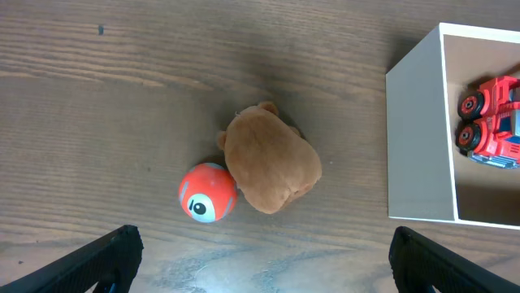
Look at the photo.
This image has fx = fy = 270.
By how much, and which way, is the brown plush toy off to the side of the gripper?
0.010 m right.
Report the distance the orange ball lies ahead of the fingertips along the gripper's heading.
0.129 m.
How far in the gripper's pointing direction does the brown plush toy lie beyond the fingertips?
0.127 m.
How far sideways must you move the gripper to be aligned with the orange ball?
0.049 m left.
